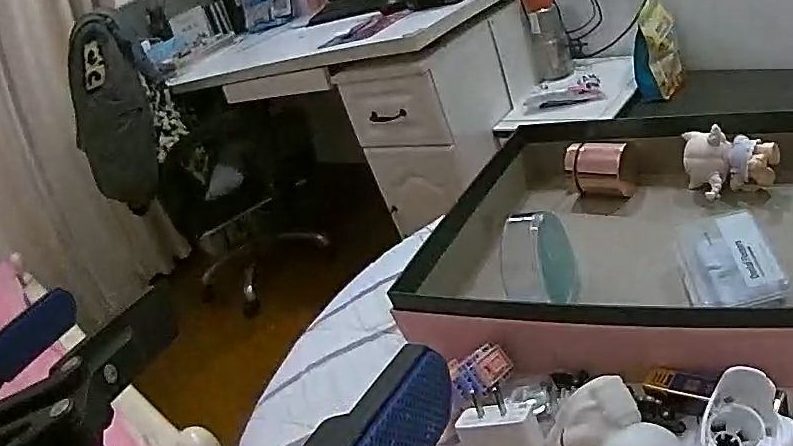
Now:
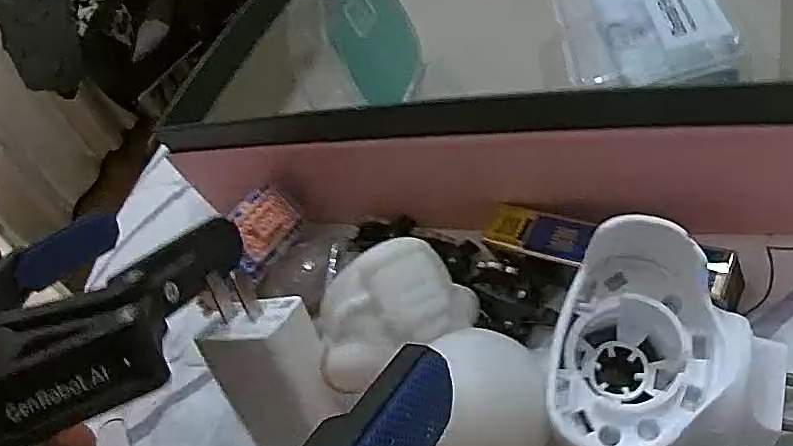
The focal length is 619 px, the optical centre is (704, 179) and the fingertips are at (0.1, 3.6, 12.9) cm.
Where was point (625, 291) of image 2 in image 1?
[734, 403]
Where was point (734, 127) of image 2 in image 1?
[783, 328]
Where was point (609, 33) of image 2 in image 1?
[709, 273]
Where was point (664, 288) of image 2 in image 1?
[753, 403]
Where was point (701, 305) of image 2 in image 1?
[771, 410]
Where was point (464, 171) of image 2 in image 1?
[627, 346]
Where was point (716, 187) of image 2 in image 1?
[774, 360]
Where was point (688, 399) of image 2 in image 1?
out of view
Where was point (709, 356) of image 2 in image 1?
[773, 435]
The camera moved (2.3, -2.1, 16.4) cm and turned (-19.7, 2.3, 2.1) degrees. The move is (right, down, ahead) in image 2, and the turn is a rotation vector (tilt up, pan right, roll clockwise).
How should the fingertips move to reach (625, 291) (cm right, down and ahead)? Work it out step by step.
Same point in image 1: (734, 403)
Lens distortion: too large to triangulate
Estimated depth ≈ 13.9 cm
Right of the camera = (x − centre x) × depth / focal length = (625 − 704) × 13.9 / 619 = -1.8 cm
Down from the camera = (y − centre y) × depth / focal length = (291 − 179) × 13.9 / 619 = 2.5 cm
From the fingertips = (right, down, depth) − fingertips = (-1.8, 2.5, 13.9) − (0.1, 3.6, 12.9) = (-1.9, -1.1, 1.0) cm
If I closed now, would that point be between the fingertips? maybe
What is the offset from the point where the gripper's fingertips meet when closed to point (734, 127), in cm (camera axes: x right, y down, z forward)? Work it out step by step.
Same point in image 1: (783, 328)
Lens distortion: too large to triangulate
Estimated depth ≈ 15.6 cm
Right of the camera = (x − centre x) × depth / focal length = (734 − 704) × 15.6 / 619 = 0.8 cm
Down from the camera = (y − centre y) × depth / focal length = (127 − 179) × 15.6 / 619 = -1.3 cm
From the fingertips = (right, down, depth) − fingertips = (0.8, -1.3, 15.6) − (0.1, 3.6, 12.9) = (0.7, -4.9, 2.7) cm
If I closed now, would that point be between the fingertips? no
